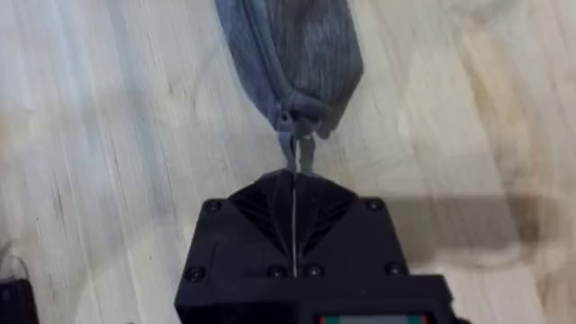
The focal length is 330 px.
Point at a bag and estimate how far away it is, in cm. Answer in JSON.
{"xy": [291, 36], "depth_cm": 20.2}
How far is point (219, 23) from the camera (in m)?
0.257
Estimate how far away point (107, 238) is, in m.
0.271
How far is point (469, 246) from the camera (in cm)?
21.6
